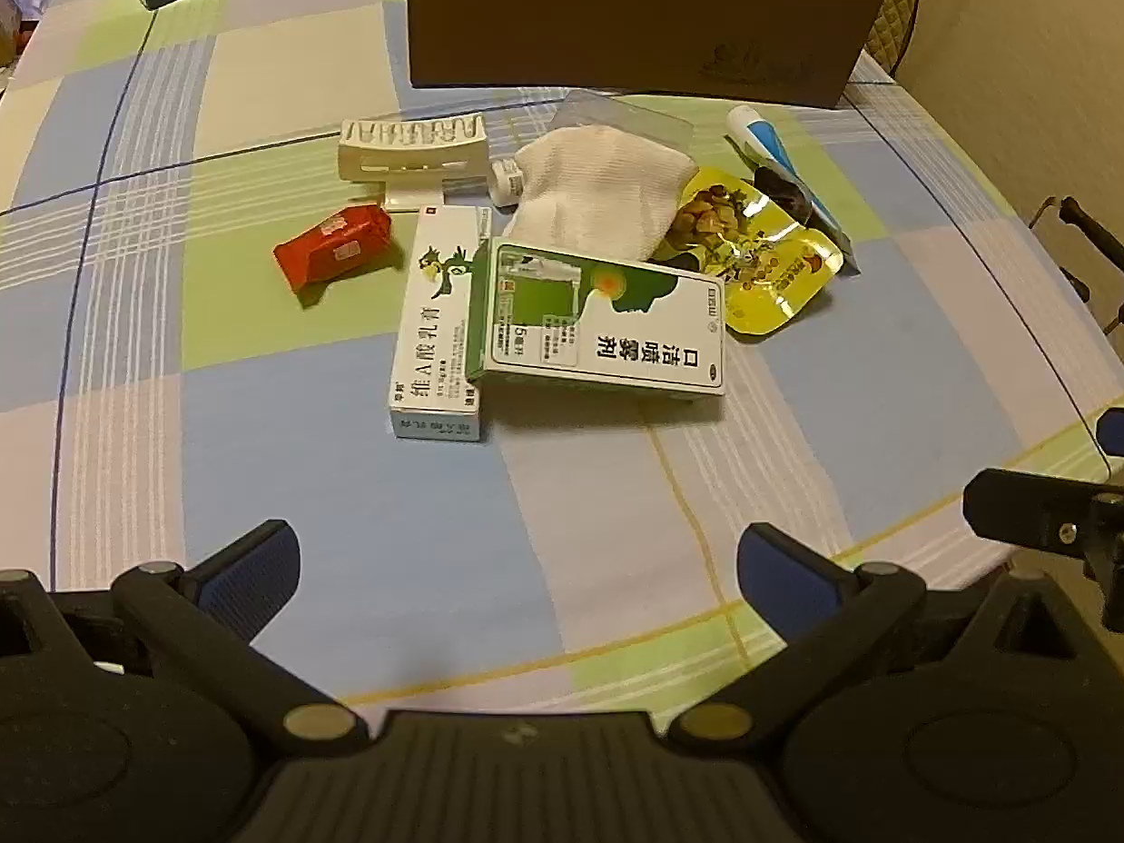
Which side edge, left or right, would the yellow snack pouch leave the frame through if it took the longest horizontal path out? Answer in JSON.
Answer:
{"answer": "left"}
If the camera pans left, does the yellow snack pouch leave the frame earlier or later than whatever is at the centre right now? Answer in JSON.
Answer:
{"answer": "earlier"}
